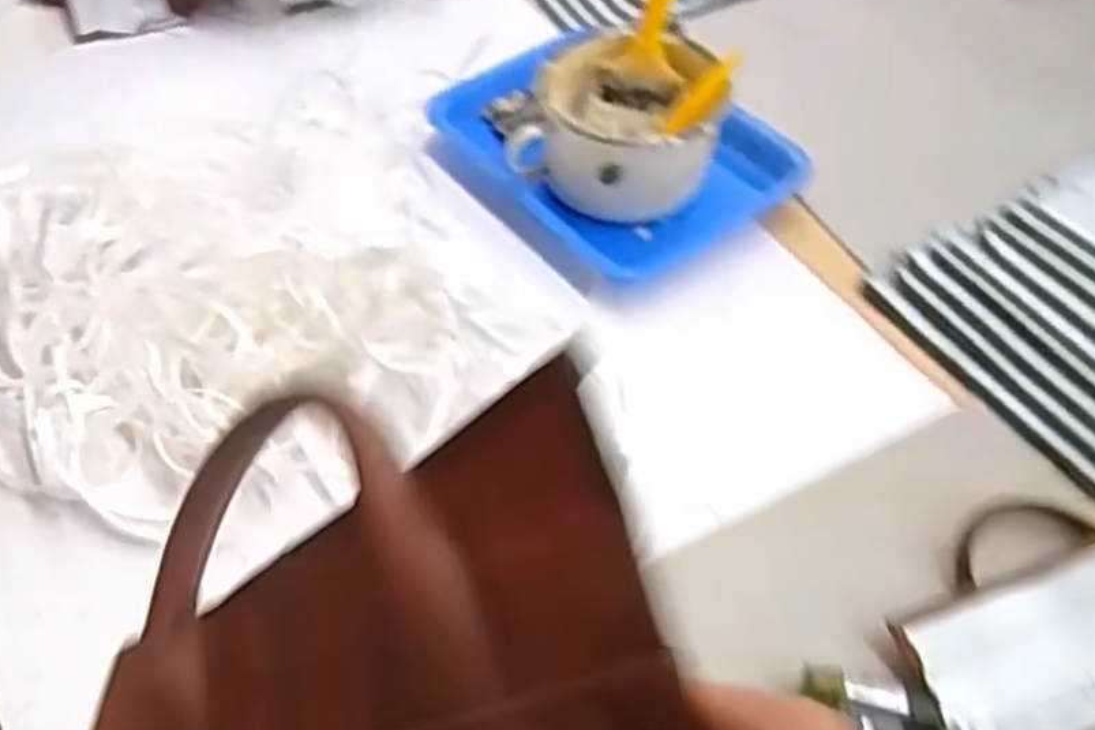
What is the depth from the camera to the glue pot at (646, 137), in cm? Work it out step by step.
Opposite edges: (536, 103), (730, 103)
Physical size across the view ~ 15.9 cm
Apparent size = 730 - 536 = 194 px
Focal length ~ 940 px
Depth = focal length * physical size / apparent size = 940 * 15.9 / 194 = 77.0 cm
